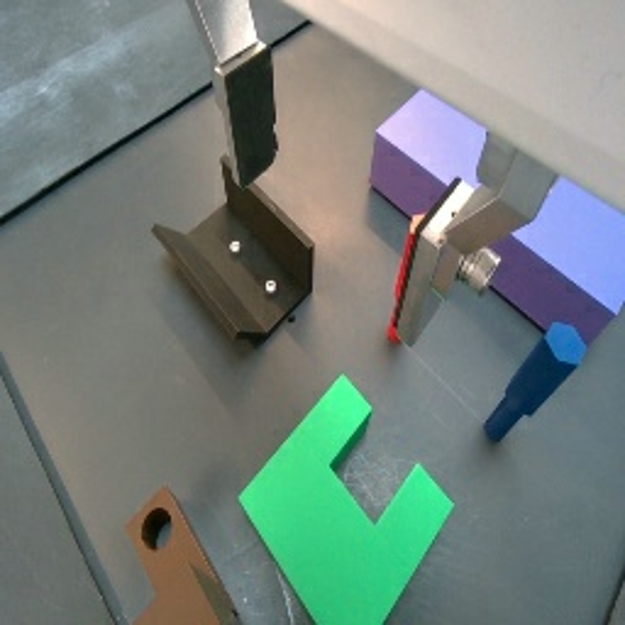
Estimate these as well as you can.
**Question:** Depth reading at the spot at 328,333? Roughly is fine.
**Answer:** About 34 centimeters.

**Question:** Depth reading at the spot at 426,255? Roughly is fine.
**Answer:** About 11 centimeters.

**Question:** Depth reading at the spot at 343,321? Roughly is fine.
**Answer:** About 34 centimeters.

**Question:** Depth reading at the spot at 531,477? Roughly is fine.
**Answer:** About 28 centimeters.

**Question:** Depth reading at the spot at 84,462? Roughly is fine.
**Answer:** About 29 centimeters.

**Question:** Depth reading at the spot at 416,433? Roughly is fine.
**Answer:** About 30 centimeters.

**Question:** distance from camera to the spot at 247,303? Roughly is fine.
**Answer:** The spot at 247,303 sits about 34 centimeters away.

